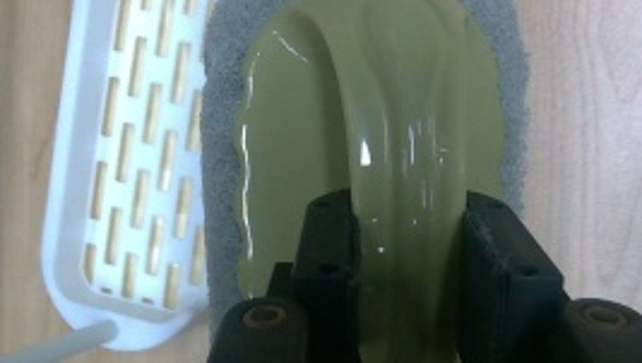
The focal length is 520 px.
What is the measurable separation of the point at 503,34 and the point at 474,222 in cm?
5.8

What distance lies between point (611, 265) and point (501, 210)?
0.093 meters

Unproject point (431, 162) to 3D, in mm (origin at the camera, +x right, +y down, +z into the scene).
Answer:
(21, -3, 96)

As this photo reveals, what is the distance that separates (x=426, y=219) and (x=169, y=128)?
4.87 inches

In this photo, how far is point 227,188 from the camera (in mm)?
132

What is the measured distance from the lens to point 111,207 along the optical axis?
19.9cm

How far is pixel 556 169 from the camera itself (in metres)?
0.167

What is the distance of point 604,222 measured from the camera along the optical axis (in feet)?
0.533

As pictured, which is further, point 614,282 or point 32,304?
point 32,304

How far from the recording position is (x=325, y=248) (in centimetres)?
8.3

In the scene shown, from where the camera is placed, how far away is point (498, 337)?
0.245 feet

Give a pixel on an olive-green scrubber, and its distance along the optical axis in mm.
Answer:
(373,87), 98 mm

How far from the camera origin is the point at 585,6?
165mm

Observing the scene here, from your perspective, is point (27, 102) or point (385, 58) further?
point (27, 102)

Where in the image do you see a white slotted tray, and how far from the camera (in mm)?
(116,169), 198 mm

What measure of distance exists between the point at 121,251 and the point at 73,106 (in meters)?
0.055

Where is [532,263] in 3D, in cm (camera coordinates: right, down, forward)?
(3.2, 1.2, 7.6)

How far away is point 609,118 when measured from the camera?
0.533ft

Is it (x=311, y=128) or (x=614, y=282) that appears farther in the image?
(x=614, y=282)
